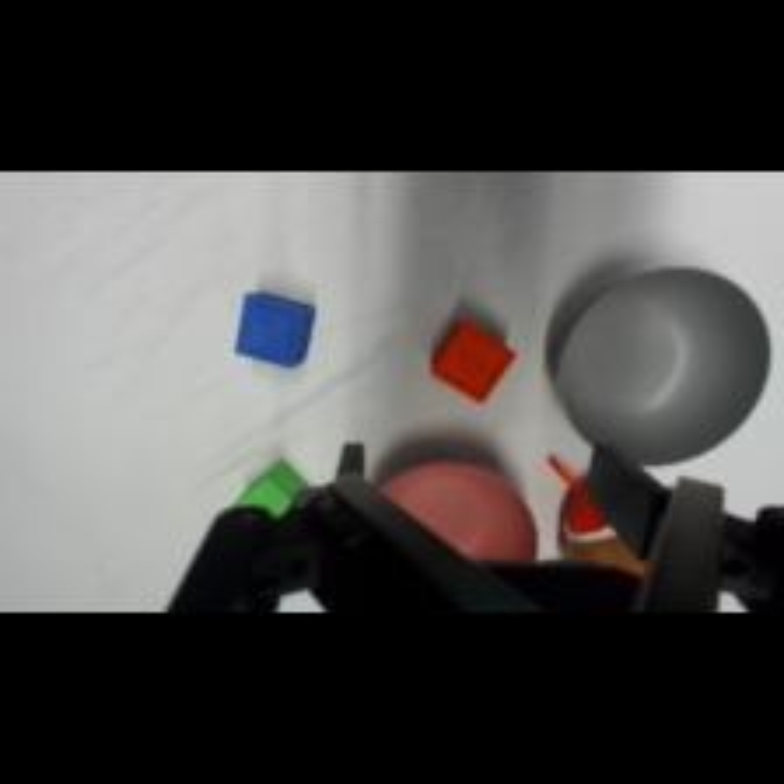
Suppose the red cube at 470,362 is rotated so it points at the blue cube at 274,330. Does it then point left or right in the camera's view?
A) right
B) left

B

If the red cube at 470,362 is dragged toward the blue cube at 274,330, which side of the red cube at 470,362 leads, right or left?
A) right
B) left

B

